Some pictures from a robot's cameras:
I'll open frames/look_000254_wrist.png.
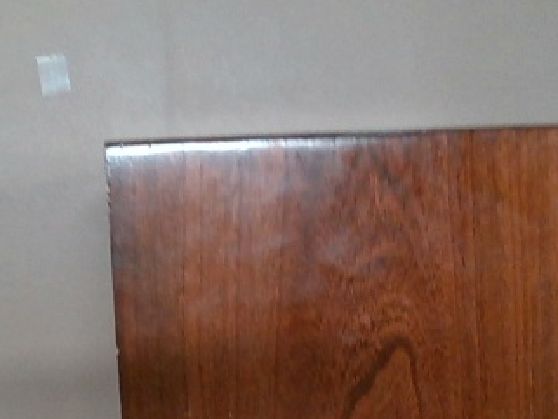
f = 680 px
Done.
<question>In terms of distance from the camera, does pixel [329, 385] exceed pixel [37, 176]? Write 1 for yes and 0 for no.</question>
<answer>0</answer>
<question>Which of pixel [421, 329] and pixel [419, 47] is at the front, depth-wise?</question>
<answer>Pixel [421, 329].</answer>
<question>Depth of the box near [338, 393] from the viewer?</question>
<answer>0.376 meters.</answer>
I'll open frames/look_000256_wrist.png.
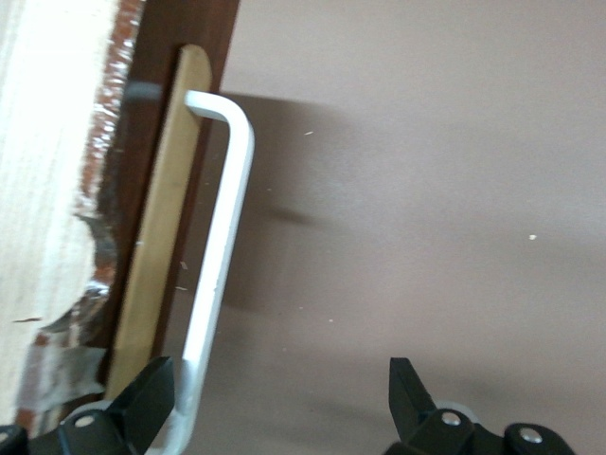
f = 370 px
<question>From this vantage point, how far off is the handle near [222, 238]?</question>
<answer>0.154 meters.</answer>
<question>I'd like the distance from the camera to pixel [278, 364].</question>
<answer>0.291 meters.</answer>
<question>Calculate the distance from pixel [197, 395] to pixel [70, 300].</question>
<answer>0.096 meters.</answer>
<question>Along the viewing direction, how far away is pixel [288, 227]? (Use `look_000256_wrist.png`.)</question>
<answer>0.297 meters.</answer>
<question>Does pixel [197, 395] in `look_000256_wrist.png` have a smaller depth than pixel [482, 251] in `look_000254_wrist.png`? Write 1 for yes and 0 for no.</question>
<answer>1</answer>
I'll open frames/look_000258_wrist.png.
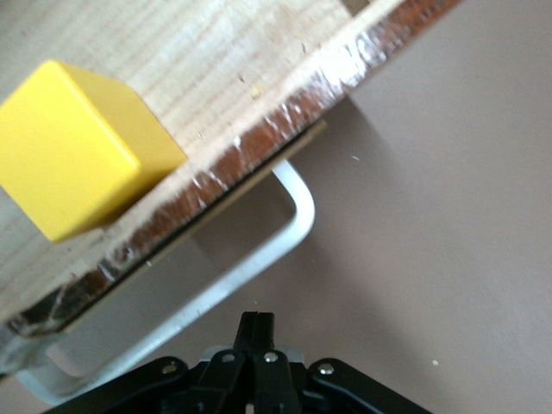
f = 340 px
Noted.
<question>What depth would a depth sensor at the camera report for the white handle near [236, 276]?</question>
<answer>0.143 meters.</answer>
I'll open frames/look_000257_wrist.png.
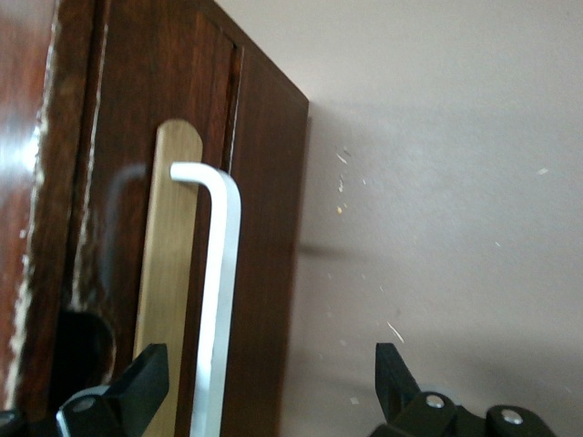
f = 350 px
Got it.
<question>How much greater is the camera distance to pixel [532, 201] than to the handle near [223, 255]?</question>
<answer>0.091 meters.</answer>
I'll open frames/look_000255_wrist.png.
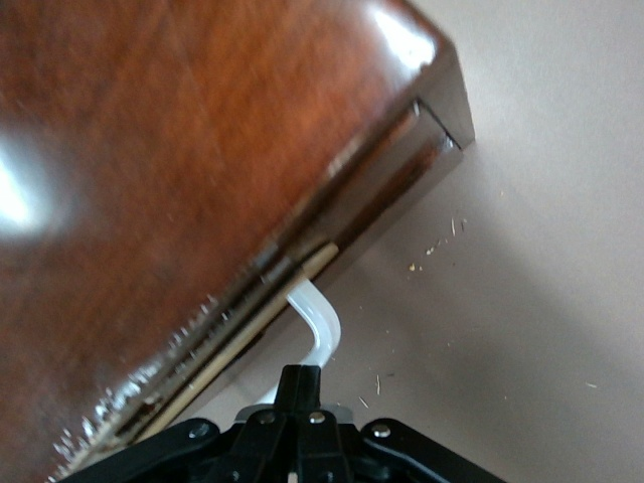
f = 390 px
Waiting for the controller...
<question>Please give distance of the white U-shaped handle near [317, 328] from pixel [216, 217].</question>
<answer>0.074 meters.</answer>
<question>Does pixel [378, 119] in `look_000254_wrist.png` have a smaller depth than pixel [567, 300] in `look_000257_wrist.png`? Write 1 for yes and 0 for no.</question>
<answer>0</answer>
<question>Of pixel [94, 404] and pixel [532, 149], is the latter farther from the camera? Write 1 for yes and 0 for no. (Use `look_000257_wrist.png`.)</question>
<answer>1</answer>
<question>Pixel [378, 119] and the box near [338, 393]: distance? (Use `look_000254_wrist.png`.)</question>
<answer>0.287 meters.</answer>
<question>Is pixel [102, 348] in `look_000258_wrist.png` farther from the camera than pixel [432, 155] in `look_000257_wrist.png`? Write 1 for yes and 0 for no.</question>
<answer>1</answer>
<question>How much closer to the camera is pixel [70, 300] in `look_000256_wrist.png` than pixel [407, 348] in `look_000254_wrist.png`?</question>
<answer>0.187 meters.</answer>
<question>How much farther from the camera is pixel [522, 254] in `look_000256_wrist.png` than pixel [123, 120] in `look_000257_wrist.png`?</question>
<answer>0.137 meters.</answer>
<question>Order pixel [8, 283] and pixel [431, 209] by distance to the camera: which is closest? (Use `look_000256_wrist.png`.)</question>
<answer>Pixel [8, 283].</answer>
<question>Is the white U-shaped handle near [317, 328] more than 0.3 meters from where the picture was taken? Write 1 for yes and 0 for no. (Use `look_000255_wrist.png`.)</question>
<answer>0</answer>
